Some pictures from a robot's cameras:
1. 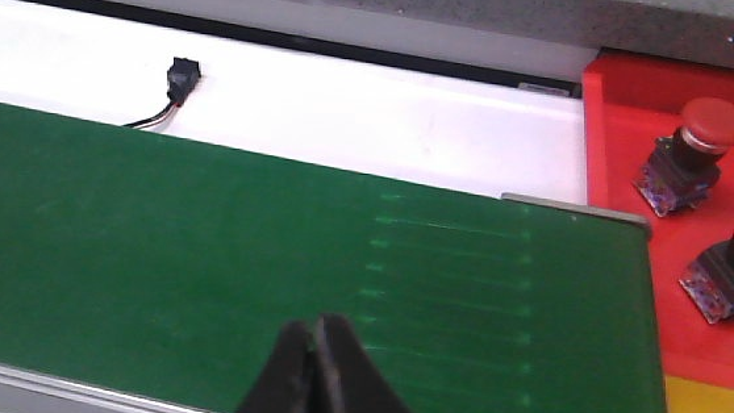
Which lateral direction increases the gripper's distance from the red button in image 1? Left
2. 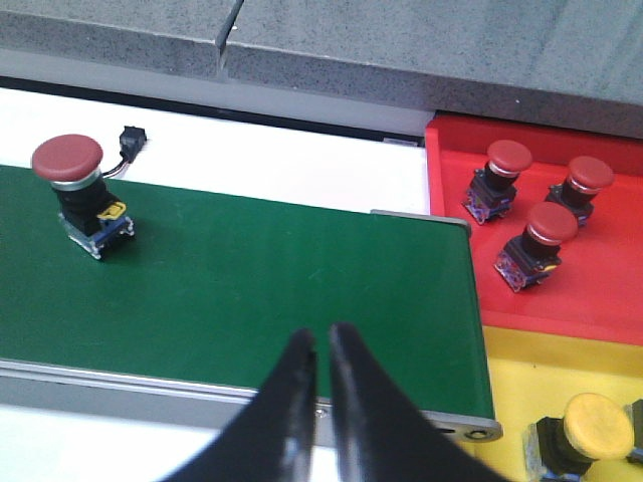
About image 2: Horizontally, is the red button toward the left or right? Left
